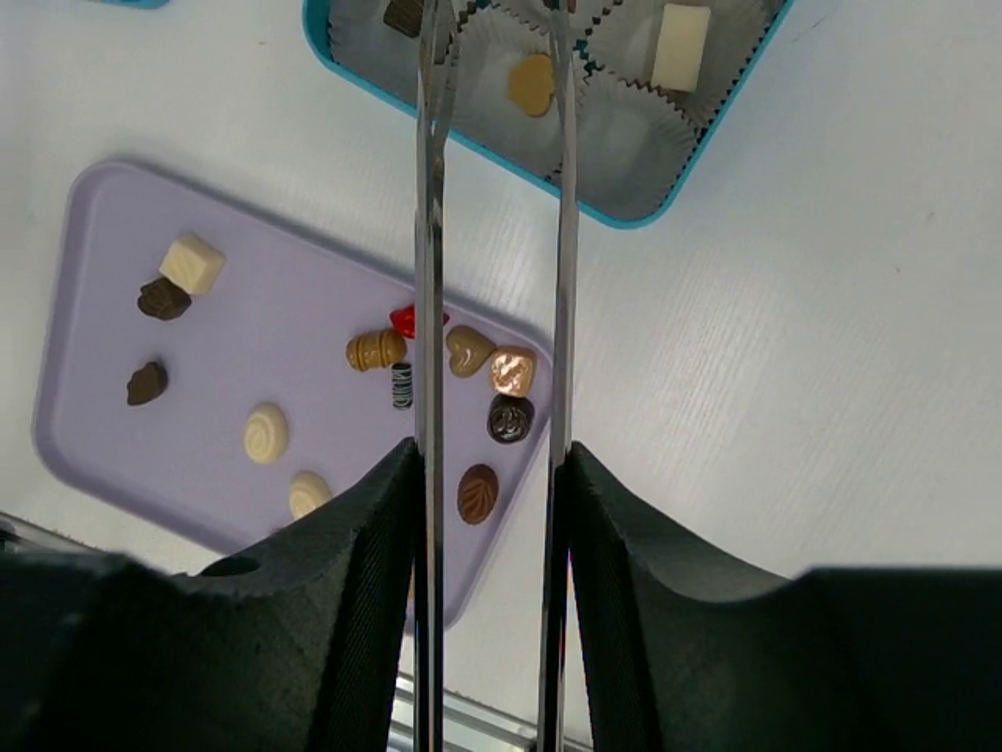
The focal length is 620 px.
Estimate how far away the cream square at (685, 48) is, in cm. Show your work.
True size ≈ 2.1 cm
Edge pixels: (656, 43), (702, 51)
Size in the image = √((702 - 656)² + (51 - 43)²) = 47 px
Distance from the camera = focal length · true size / size in the image = 620 · 2.1 / 47 = 27.7 cm
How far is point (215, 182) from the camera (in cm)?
34.5
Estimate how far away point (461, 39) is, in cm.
28.9
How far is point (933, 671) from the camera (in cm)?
3.1
